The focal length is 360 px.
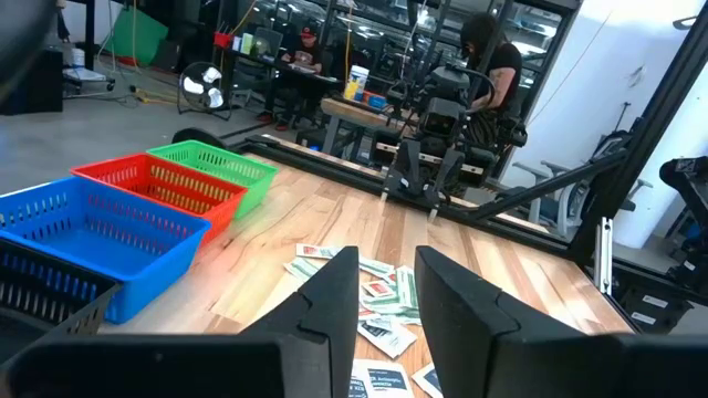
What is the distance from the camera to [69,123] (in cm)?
284.7

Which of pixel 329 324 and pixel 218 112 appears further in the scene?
pixel 218 112

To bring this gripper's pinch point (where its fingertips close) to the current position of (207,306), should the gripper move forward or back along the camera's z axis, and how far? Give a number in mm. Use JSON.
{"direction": "forward", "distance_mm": 220}

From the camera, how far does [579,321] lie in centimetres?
50.5

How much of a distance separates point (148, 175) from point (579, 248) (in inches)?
30.36

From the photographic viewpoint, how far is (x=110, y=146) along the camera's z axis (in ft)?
8.729

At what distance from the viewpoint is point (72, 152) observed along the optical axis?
2394mm

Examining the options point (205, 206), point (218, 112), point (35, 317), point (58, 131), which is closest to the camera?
point (35, 317)

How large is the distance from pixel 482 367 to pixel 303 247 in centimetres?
42.7

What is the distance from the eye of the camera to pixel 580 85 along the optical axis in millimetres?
3582

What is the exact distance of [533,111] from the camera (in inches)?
145.78

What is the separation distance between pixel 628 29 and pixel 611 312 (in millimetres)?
4024

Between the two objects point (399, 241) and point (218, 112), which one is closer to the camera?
point (399, 241)

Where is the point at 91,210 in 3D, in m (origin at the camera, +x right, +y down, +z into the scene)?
(-0.273, 0.008, 0.366)

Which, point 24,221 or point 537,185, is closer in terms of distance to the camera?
point 24,221

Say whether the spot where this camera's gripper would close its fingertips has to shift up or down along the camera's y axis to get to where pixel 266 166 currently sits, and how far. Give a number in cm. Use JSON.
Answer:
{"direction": "up", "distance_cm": 7.5}

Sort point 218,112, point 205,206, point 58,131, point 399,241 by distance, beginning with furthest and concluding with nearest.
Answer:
point 218,112, point 58,131, point 399,241, point 205,206

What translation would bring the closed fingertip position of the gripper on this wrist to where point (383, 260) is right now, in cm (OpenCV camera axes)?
(2.8, 6.3, 39.9)

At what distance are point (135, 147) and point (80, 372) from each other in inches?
128.31

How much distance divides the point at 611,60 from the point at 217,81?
3.921 meters

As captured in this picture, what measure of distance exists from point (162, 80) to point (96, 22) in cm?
89.6

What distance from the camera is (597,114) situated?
3617mm

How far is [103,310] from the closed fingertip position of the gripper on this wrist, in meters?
0.230

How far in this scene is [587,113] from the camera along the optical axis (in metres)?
3.627

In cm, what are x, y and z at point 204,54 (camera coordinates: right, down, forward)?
(-189.9, -184.7, 444.5)

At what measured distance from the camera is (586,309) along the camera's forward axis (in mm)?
549

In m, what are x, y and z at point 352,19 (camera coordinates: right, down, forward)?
(-0.035, -1.679, 3.268)
